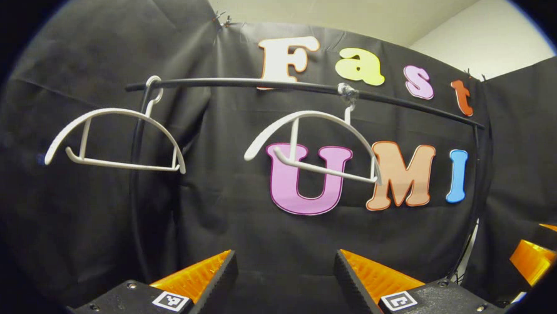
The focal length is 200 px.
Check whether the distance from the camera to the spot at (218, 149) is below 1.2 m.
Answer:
yes
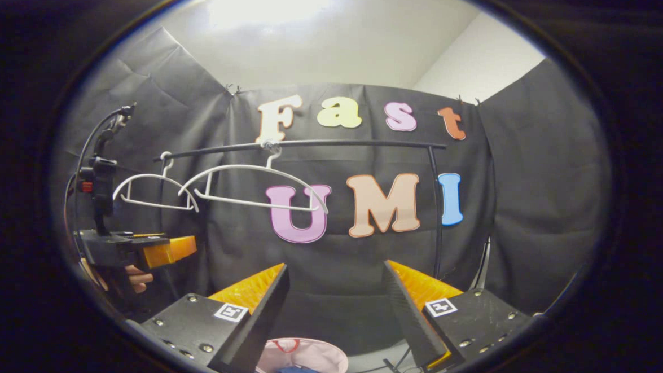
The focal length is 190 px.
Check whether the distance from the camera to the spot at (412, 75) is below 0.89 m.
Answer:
no
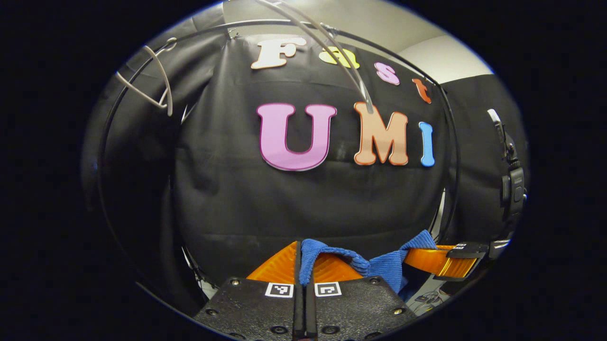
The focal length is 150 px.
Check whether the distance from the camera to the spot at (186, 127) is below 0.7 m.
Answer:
yes
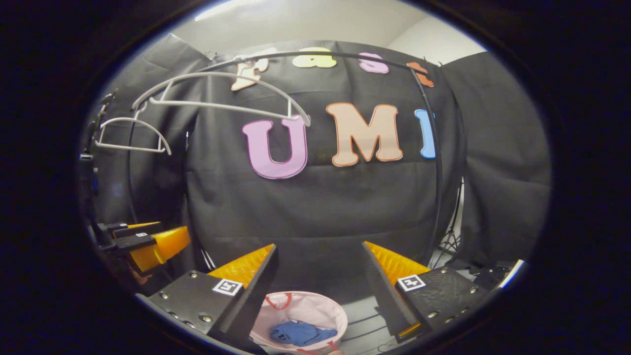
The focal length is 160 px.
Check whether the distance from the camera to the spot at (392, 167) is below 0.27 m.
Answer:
no
